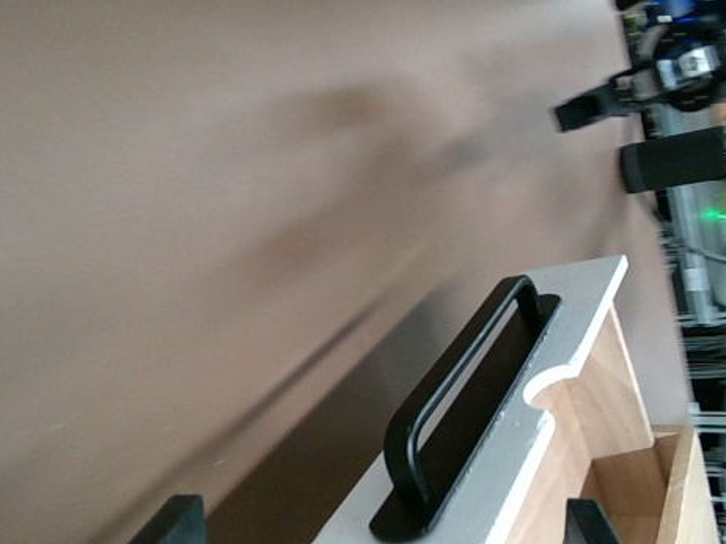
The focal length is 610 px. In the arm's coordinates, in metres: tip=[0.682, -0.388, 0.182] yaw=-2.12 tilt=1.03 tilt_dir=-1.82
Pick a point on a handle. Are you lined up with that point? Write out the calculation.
Handle: pixel (418, 496)
Spot straight below the gripper: (36, 465)
Gap right in the image ≈ 0.054 m
Gap up in the image ≈ -0.007 m
Image right, in the arm's axes = (cos(yaw), sin(yaw)) = (cos(-2.12), sin(-2.12)) = (-0.522, -0.853)
Image up, in the arm's axes = (-sin(yaw), cos(yaw)) = (0.853, -0.522)
Move = gap right * image right + gap up * image up = 0.054 * (-0.522, -0.853) + (-0.007) * (0.853, -0.522) = (-0.034, -0.042) m
Target = tip + move = (0.682, -0.388) + (-0.034, -0.042) = (0.648, -0.430) m
Length of the move = sqrt((-0.034)^2 + (-0.042)^2) = 0.054 m
Lined up (within 0.02 m)? 0.054 >= 0.02, so no
